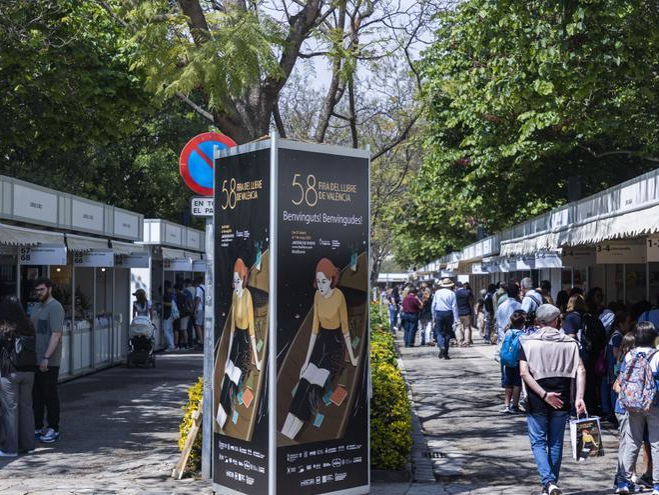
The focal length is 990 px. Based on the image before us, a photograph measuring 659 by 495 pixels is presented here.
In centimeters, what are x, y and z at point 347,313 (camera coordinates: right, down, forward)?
(14, 50, 750)

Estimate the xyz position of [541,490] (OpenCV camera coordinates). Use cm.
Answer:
(182, 208, 847)

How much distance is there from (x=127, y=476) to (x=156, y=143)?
91.6 feet

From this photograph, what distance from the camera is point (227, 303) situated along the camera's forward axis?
7555 millimetres

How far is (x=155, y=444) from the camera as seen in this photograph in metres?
11.0

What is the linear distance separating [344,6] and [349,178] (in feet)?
16.3

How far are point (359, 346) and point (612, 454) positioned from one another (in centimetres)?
417

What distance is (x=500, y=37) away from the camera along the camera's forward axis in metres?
14.5

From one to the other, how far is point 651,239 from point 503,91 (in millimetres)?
4144

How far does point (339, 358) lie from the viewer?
24.4 feet

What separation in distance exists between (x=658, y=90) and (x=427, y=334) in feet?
36.6

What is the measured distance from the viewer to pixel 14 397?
10.1 metres

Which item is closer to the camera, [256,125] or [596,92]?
[256,125]

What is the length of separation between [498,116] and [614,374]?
12749 millimetres

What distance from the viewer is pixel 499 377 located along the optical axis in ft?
59.9

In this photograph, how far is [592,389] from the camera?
1230 cm

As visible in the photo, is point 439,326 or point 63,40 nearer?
point 63,40

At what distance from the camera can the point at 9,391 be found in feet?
33.2

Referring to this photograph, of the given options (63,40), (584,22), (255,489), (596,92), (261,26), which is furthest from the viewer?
(596,92)

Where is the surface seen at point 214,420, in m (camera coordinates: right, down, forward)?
(-0.90, 1.35, 7.70)

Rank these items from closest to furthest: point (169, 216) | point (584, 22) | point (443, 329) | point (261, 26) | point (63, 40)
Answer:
point (261, 26)
point (584, 22)
point (63, 40)
point (443, 329)
point (169, 216)

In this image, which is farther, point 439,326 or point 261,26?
point 439,326

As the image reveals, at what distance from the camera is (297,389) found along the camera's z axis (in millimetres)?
7176
